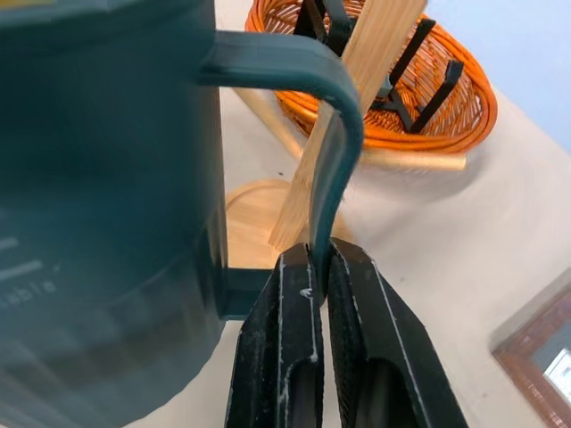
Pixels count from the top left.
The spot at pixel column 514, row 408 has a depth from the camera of 23.2 cm.
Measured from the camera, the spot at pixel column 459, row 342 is 25.5 cm away.
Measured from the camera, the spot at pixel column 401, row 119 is 35.8 cm away.
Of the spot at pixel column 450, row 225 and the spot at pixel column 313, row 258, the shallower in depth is the spot at pixel column 313, row 258.
